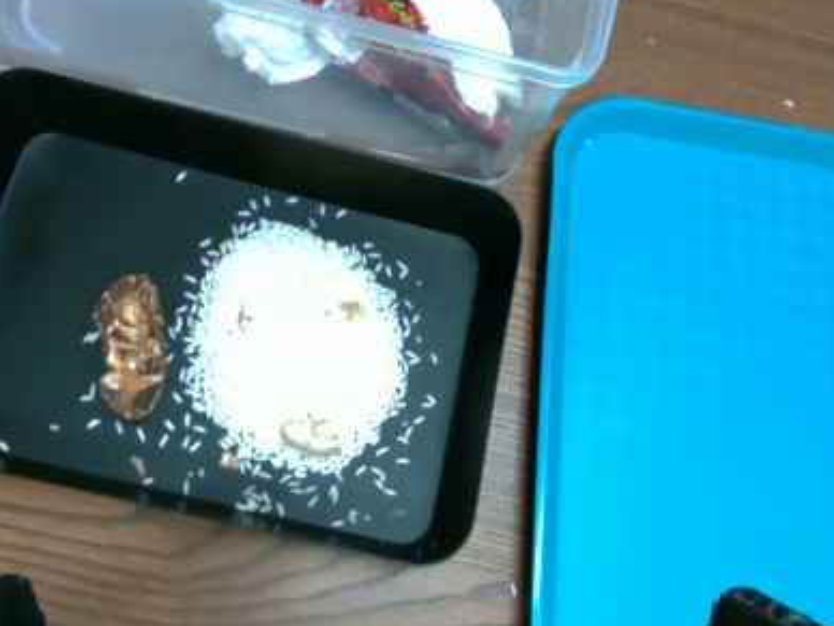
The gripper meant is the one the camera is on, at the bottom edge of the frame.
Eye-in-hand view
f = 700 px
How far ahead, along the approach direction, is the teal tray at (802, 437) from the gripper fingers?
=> 25.2cm
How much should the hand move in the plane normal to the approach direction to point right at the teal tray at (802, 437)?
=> 23.1cm right; 12.9cm down
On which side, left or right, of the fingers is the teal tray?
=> right
